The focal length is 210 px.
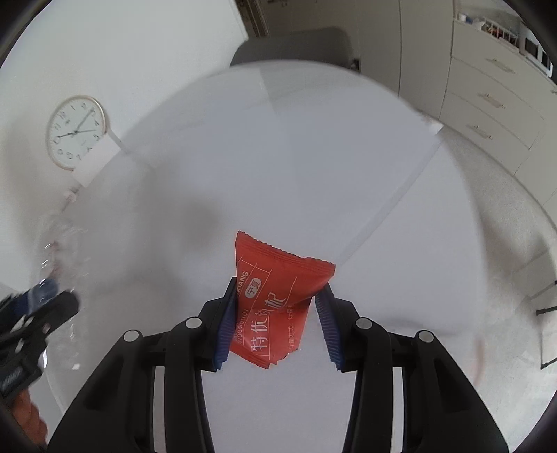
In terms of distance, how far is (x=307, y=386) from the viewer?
17.3 cm

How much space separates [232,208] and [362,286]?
0.652 feet

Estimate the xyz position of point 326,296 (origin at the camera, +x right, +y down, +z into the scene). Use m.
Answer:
(0.024, 0.033, 0.100)

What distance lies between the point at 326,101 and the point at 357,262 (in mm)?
337

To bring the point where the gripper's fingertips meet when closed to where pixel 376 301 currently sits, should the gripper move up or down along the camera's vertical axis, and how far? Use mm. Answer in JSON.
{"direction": "down", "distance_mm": 39}

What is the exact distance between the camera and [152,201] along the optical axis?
0.358 meters

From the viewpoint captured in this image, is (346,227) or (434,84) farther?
(434,84)

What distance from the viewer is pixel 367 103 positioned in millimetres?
350

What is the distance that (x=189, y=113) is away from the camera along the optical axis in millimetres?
500

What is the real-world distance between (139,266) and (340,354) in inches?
13.27

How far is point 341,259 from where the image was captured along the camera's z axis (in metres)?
0.229

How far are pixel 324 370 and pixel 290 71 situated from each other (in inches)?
26.42

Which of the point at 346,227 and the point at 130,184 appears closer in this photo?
the point at 346,227

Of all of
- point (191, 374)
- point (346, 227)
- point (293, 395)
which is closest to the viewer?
point (191, 374)

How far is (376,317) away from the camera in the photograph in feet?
0.624

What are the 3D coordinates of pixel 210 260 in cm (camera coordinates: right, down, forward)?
(-8.8, 4.0, 26.8)

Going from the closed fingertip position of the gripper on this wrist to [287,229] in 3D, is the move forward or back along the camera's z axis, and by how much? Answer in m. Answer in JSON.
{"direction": "forward", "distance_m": 0.133}

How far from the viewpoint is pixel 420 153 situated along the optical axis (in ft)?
0.879

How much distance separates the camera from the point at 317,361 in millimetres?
184

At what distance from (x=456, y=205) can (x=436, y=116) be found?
5.541 feet

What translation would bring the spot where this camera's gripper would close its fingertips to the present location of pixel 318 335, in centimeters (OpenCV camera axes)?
(4.0, 7.1, 6.8)

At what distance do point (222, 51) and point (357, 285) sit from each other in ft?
3.122

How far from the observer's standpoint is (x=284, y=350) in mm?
106

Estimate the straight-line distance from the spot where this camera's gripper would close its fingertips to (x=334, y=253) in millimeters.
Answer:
122

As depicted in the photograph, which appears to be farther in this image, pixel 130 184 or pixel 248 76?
pixel 248 76

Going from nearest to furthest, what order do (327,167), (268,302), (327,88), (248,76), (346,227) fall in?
(268,302)
(346,227)
(327,167)
(327,88)
(248,76)

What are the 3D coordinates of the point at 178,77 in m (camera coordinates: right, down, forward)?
(-0.381, -0.582, 0.601)
